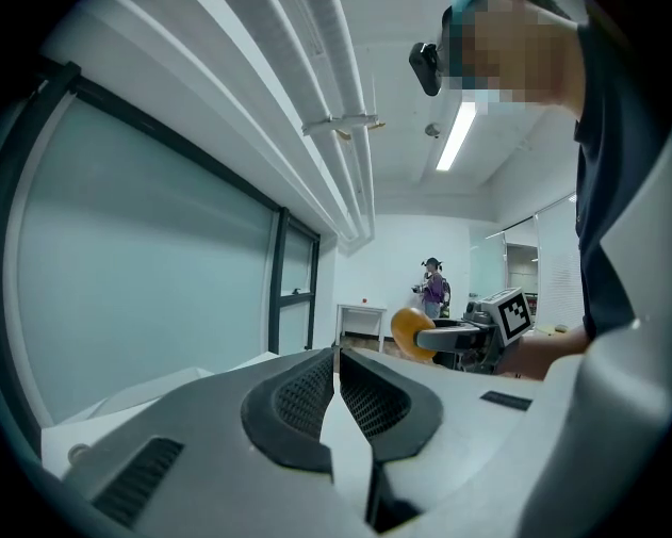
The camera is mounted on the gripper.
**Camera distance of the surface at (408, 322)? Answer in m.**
~0.235 meters

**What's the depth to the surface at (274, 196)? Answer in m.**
~1.247 meters

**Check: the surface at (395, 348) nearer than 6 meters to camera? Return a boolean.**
true

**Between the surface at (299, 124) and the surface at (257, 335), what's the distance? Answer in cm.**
~165.0 centimeters

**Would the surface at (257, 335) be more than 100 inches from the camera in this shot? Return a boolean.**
false

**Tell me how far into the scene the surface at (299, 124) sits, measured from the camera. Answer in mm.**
~789 millimeters

